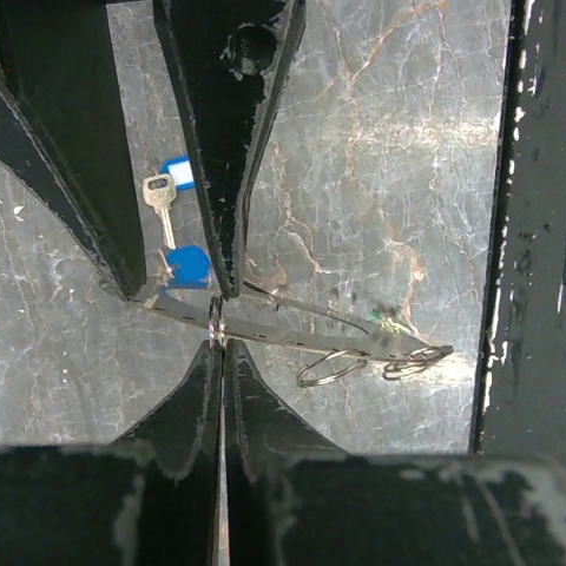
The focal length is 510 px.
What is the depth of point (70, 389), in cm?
38.2
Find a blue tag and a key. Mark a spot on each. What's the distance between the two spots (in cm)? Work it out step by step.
Blue tag: pixel (189, 260), depth ≈ 36.0 cm
Key: pixel (157, 185), depth ≈ 35.8 cm
Gap across the image ≈ 5.7 cm
Depth gap = 36.0 − 35.8 = 0.2 cm
Straight-line distance = √(gap across the image² + depth gap²) = √(5.7² + 0.2²) = 5.7 cm
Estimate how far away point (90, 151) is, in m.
0.113
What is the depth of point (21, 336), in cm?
38.4
